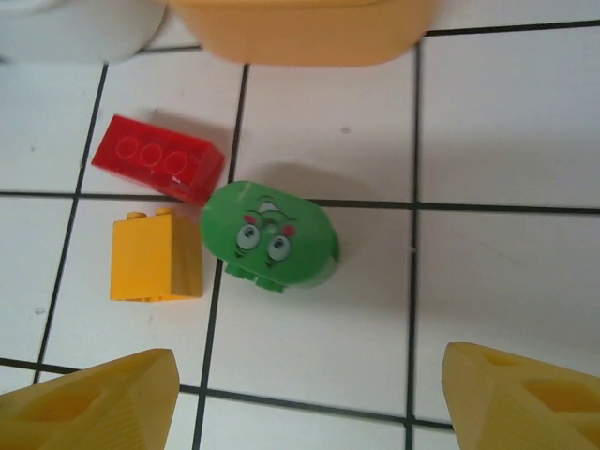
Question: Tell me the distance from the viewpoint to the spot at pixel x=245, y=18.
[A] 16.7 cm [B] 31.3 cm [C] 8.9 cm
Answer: A

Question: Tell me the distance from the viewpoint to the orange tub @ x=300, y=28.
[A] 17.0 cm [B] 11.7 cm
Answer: A

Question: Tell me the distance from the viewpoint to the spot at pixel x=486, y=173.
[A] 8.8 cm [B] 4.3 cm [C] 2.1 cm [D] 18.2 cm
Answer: D

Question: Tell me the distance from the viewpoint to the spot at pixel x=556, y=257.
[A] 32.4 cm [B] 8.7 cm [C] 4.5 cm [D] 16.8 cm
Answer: D

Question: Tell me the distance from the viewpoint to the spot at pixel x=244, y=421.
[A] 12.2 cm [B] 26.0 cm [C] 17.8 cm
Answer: C

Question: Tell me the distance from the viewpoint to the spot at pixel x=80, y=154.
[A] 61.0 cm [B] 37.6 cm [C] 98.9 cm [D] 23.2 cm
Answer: D

